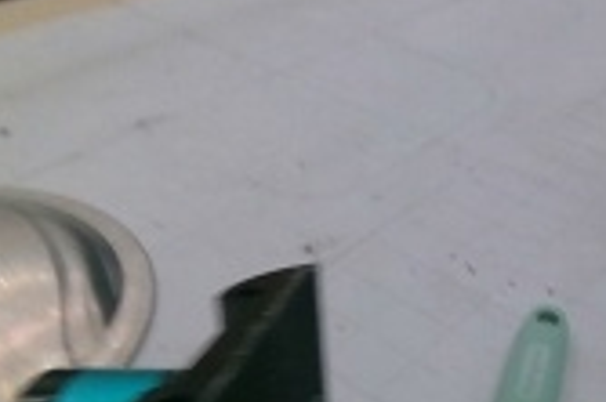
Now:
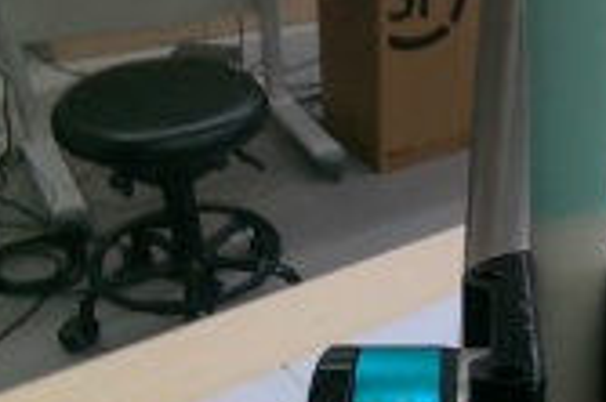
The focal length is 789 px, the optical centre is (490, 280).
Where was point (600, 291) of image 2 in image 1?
moved
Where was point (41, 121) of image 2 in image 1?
out of view
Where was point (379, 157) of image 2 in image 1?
hidden
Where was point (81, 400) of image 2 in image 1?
out of view
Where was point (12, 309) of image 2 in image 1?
out of view
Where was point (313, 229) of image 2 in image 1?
out of view
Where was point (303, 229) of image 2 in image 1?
out of view
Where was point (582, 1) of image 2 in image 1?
out of view
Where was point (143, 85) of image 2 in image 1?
out of view
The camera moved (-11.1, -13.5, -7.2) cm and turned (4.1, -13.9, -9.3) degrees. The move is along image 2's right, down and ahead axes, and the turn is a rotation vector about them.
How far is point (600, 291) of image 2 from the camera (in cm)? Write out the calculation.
In image 1: it moved, so can't triangulate
Depth by eye ≈ 9.4 cm
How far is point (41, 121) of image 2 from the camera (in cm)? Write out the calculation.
In image 1: out of view, so can't triangulate
Depth by eye ≈ 174.4 cm
